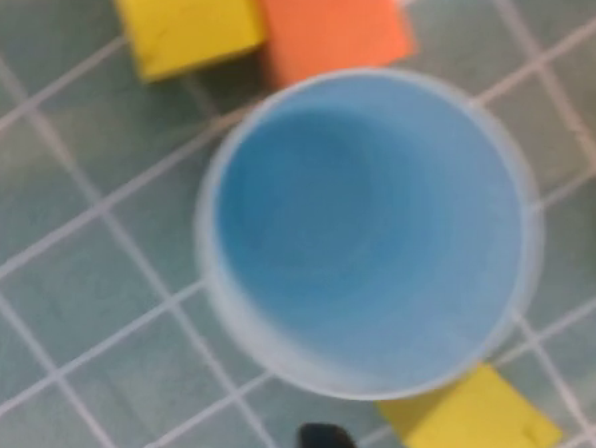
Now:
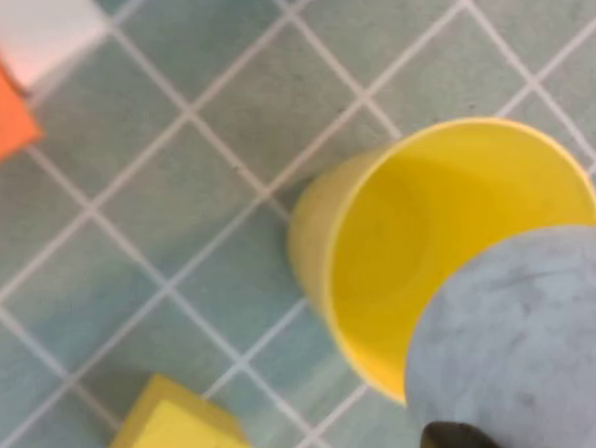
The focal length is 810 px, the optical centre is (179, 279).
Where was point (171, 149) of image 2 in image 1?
[511, 97]
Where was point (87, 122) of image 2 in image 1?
[429, 53]
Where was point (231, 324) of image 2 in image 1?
[532, 298]
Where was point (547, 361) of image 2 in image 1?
out of view
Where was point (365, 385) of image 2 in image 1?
out of view
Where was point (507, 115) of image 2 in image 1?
out of view
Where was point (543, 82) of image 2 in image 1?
out of view
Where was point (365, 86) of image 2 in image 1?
out of view
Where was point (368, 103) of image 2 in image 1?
out of view
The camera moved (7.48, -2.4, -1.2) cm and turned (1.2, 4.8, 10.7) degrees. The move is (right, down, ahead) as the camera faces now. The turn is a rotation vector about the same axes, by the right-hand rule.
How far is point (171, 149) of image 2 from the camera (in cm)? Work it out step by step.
Same point in image 1: (511, 97)
Lens distortion: small
Corrected for the turn = (511, 97) rotated by (-1.2, -4.8, -10.7) degrees = (397, 69)
Disparity in x = 397 − 171 = 226 px
Pixels from centre = 397 − 179 = 218 px
Depth = (focal length × move right − pixels from centre × move ahead) ÷ disparity = (810 × 7.48 − 218 × (-1.2)) ÷ 226 = (6058.8 − (-261.6)) ÷ 226 = 6320.4 ÷ 226 = 28.0 cm
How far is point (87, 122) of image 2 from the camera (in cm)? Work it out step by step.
Same point in image 1: (429, 53)
Lens distortion: small
Corrected for the turn = (429, 53) rotated by (-1.2, -4.8, -10.7) degrees = (312, 40)
Disparity in x = 312 − 87 = 225 px
Pixels from centre = 312 − 179 = 133 px
Depth = (focal length × move right − pixels from centre × move ahead) ÷ disparity = (810 × 7.48 − 133 × (-1.2)) ÷ 225 = (6058.8 − (-159.6)) ÷ 225 = 6218.4 ÷ 225 = 27.6 cm
